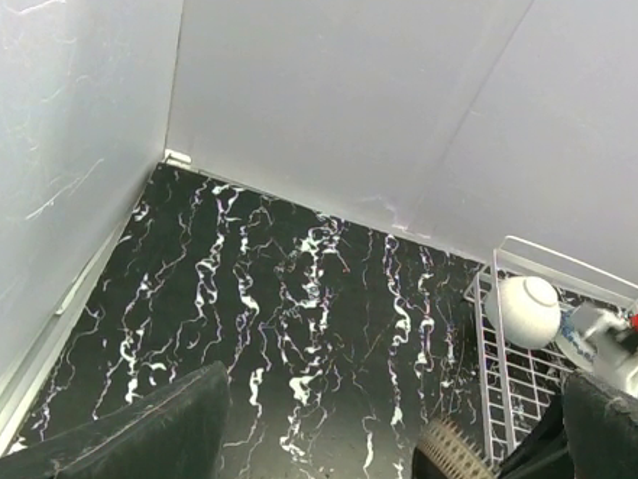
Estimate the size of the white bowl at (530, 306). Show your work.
True size ≈ 10.6 cm
Opposite edges: (485, 313), (560, 313)
Size in the image = 560 - 485 = 75 px
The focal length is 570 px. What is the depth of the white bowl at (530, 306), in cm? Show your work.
Depth = focal length * true size / size in the image = 570 * 10.6 / 75 = 80.6 cm
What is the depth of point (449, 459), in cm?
47.6
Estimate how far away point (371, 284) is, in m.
0.852
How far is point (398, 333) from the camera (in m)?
0.805
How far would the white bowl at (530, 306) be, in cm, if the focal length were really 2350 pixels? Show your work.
Depth = focal length * true size / size in the image = 2350 * 10.6 / 75 = 332.1 cm
